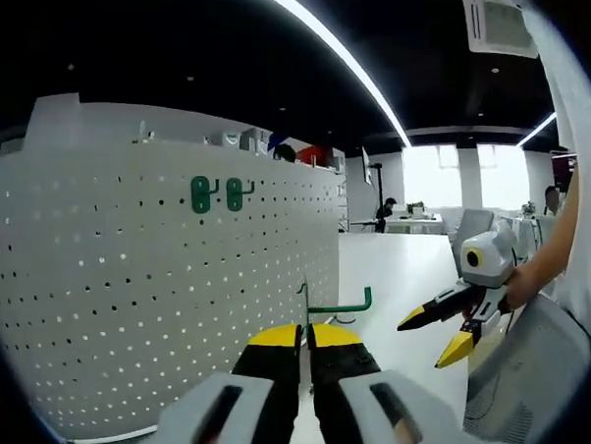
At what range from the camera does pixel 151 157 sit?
178 millimetres

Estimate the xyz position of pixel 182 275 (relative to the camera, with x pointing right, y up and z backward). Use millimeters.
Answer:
(-132, -61, -211)

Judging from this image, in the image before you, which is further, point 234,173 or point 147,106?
point 147,106

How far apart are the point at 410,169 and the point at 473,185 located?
1931 mm

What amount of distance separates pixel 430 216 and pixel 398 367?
3.705 metres

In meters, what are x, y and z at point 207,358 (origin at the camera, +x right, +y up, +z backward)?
(-0.124, -0.187, -0.224)

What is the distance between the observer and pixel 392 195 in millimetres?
5084

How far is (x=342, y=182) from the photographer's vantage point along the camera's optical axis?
15.379ft

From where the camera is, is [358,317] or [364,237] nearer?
[358,317]

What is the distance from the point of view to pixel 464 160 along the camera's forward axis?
4.062 m

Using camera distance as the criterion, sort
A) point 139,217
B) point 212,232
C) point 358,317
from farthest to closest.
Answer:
point 358,317 > point 212,232 > point 139,217

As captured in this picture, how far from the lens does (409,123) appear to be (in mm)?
3936

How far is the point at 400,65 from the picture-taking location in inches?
82.16

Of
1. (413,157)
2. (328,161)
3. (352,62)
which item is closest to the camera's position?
(352,62)

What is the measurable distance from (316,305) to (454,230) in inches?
223.78

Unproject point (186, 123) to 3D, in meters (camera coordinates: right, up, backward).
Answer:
(-1.514, 1.363, -2.344)

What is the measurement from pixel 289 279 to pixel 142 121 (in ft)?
7.384

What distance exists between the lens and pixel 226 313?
0.842ft

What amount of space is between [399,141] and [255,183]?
5720mm

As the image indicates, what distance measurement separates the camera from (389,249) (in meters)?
1.241

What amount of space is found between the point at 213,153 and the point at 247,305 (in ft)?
0.716

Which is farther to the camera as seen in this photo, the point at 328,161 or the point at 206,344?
the point at 328,161

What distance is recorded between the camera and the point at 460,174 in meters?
4.160
